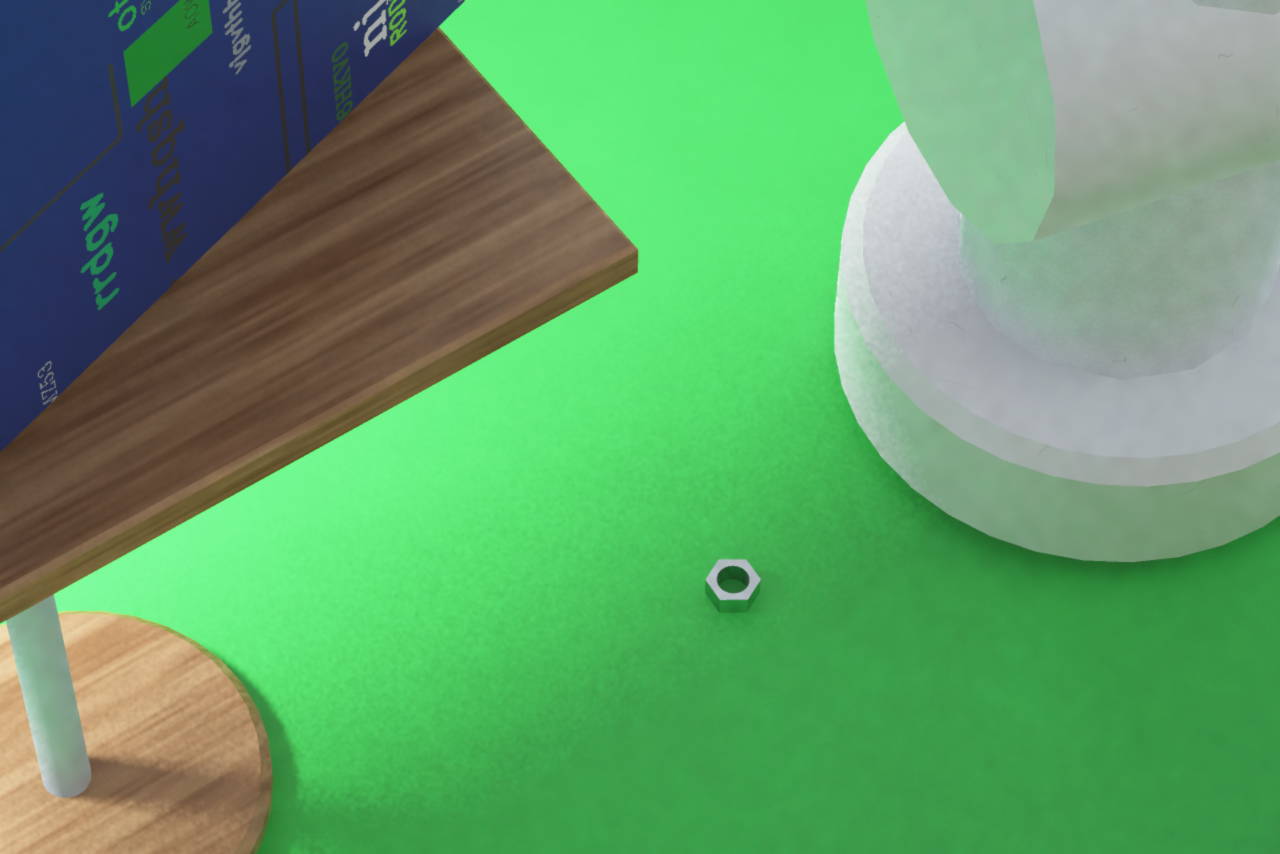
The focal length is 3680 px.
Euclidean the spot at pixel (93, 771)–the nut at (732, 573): 13.4 cm.
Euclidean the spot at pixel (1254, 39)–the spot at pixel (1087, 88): 3.2 cm.
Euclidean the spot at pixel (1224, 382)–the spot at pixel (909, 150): 8.4 cm.
